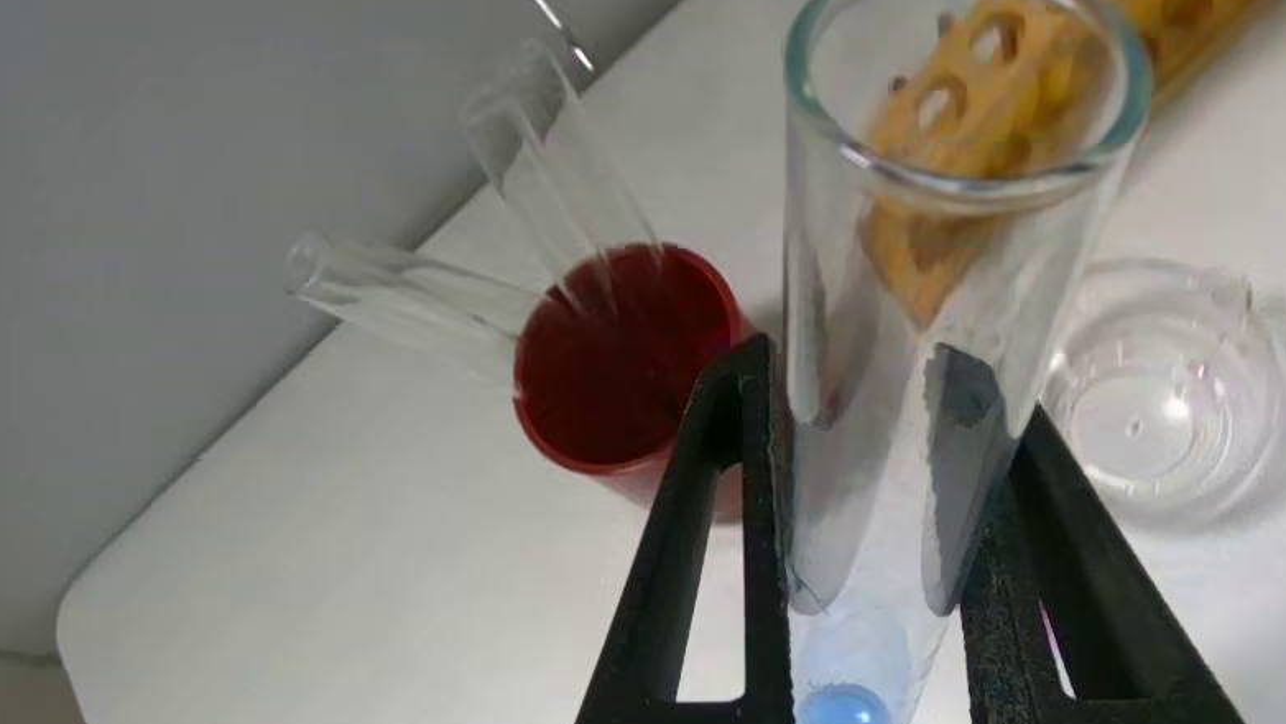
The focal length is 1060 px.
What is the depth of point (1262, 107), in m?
0.40
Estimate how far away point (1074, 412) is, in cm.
38.2
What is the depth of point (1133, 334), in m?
0.38
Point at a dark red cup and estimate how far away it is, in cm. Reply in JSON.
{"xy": [619, 343], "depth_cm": 37.6}
